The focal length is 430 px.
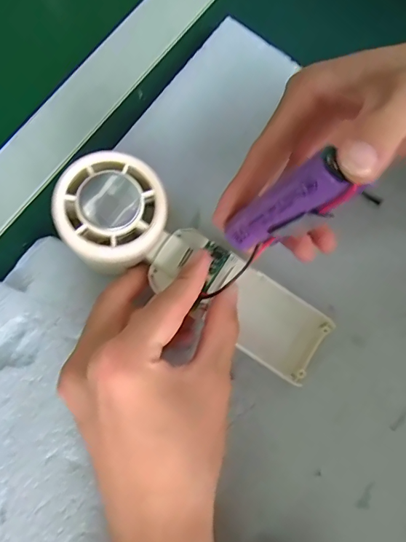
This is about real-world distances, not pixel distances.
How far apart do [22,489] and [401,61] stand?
0.285 meters

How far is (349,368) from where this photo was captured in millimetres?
249

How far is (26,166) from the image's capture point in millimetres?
276

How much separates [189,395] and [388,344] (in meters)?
0.132

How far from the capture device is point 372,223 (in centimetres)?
27.1

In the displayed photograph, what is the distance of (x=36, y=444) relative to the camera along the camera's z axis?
0.239 meters

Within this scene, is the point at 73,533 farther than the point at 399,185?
No

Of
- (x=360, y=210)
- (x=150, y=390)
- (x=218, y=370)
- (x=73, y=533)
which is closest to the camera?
(x=150, y=390)

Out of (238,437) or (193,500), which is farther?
(238,437)

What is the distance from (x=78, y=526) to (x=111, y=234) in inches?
6.19

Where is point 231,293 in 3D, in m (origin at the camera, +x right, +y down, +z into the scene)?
(0.015, 0.012, 0.224)

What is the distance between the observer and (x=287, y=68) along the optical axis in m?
0.288

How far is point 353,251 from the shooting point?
10.50 inches

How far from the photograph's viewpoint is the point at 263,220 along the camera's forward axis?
7.46 inches

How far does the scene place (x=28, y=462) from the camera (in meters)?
0.237

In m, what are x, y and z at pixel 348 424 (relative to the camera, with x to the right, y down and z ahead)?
(0.083, 0.087, 0.242)

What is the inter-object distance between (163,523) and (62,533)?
88mm

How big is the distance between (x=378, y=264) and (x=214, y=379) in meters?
0.136

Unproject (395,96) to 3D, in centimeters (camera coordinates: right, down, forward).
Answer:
(7.8, -7.1, 17.3)

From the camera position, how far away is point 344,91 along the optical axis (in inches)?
7.50

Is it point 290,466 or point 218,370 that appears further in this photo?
point 290,466

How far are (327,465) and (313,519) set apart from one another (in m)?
0.028

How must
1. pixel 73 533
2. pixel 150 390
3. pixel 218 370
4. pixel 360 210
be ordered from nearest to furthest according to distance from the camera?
1. pixel 150 390
2. pixel 218 370
3. pixel 73 533
4. pixel 360 210
